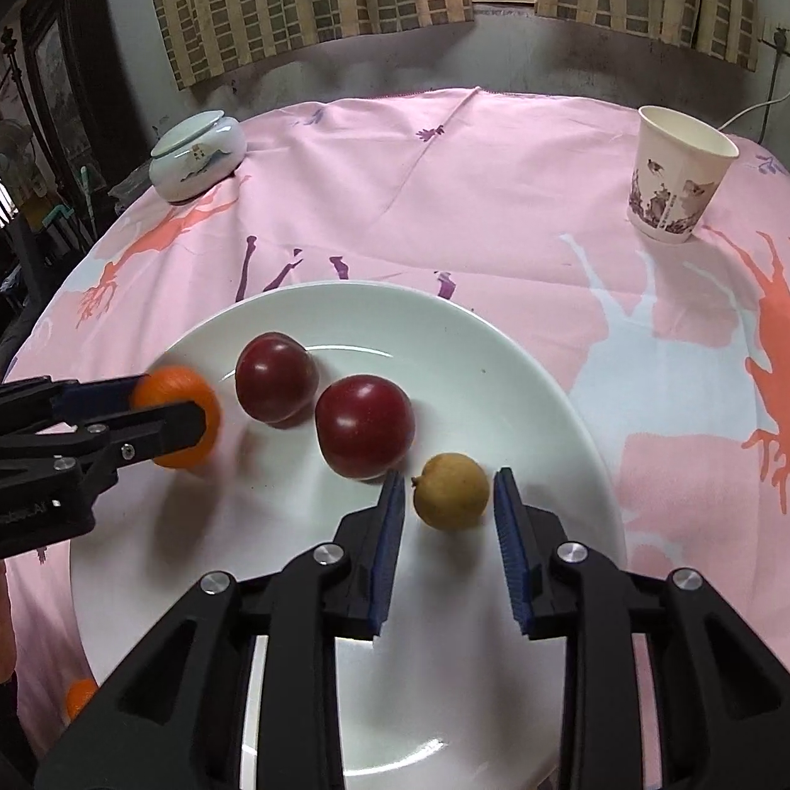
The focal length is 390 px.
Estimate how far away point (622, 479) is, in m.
0.149
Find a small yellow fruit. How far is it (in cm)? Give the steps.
Pixel: (450, 492)
Endpoints: (451, 452), (451, 532)
Span in pixels = 532 − 452 = 80 px
Real span ≈ 2.9 cm
Depth = focal length × real span / span in pixels = 390 × 2.9 / 80 = 14.1 cm
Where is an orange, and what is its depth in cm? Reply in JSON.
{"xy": [179, 388], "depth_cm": 13.7}
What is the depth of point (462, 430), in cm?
16.0
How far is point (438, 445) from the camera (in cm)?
16.0
